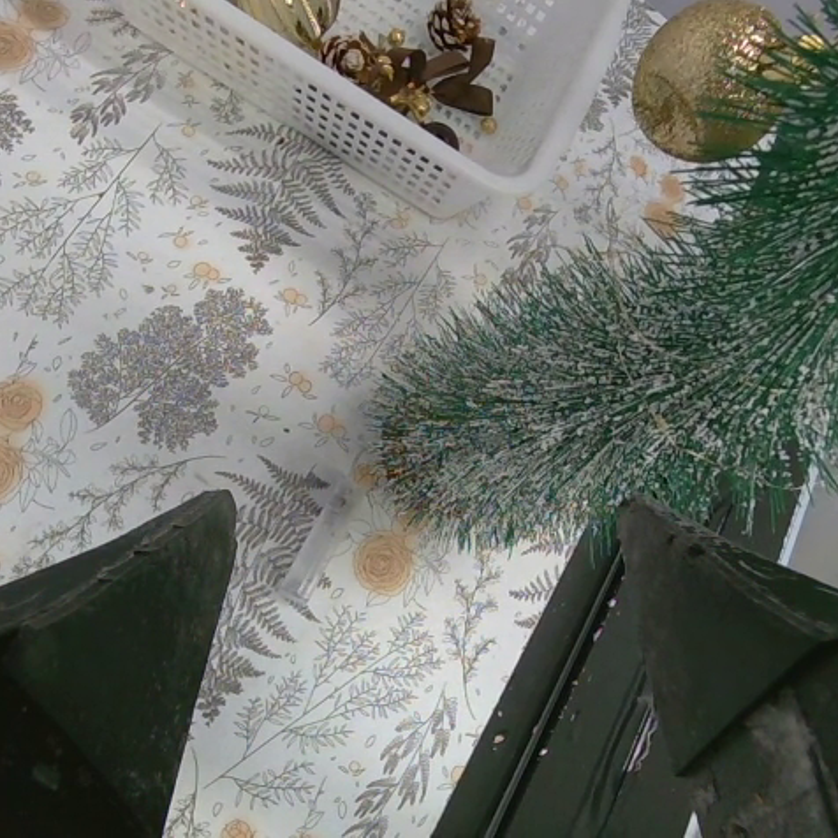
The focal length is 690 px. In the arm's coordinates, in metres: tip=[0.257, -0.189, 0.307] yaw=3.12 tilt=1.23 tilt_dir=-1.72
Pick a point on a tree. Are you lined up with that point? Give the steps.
Tree: pixel (800, 317)
Spot straight below the gripper: (262, 607)
Gap right in the image: about 0.099 m
Gap up in the image: about 0.057 m
Image right, in the arm's axes = (cos(yaw), sin(yaw)) = (cos(3.12), sin(3.12)) = (-1.000, 0.022)
Image up, in the arm's axes = (-sin(yaw), cos(yaw)) = (-0.022, -1.000)
Move = gap right * image right + gap up * image up = 0.099 * (-1.000, 0.022) + 0.057 * (-0.022, -1.000) = (-0.100, -0.055) m
Target = tip + move = (0.257, -0.189) + (-0.100, -0.055) = (0.157, -0.244) m
Distance to move = sqrt((-0.100)^2 + (-0.055)^2) = 0.114 m
Lined up (within 0.02 m)? 0.114 >= 0.02, so no
